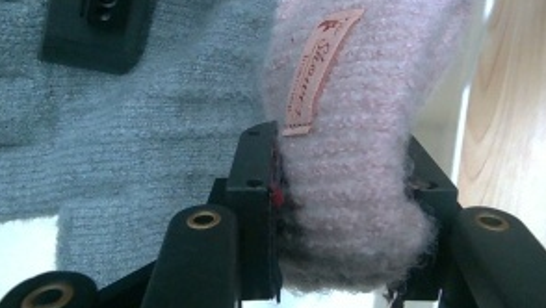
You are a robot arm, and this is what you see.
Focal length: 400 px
For this image, determine the depth of the small sewn label at (314, 73). Use a full sentence.
Answer: Seen from the camera, the small sewn label at (314, 73) lies at a depth of 9.6 cm.
Figure out the depth difference between the spot at (34, 160) and the closer spot at (320, 273)
Use a full sentence.
Answer: Relative to the spot at (320, 273), the spot at (34, 160) is further back by 4.9 cm.
Checking: how far is the spot at (253, 268) from my camera right now? Tell me briefly.
Answer: The spot at (253, 268) is at a depth of 7.9 cm.
Are the camera and the spot at (413, 201) more than 16 cm apart? True or false?
Answer: false
Okay, the pink ribbed cuff at (361, 89) versus the spot at (251, 13): which one's closer to the camera? Use a full sentence.
Answer: Between the pink ribbed cuff at (361, 89) and the spot at (251, 13), the lens is nearest to the pink ribbed cuff at (361, 89).
What is the distance between the camera and the spot at (49, 184)? Use a full sentence.
Answer: From the lens, the spot at (49, 184) is about 12.5 cm away.
Let me know the depth of the spot at (545, 108). Use a full sentence.
Answer: The spot at (545, 108) has a depth from the camera of 26.4 cm.
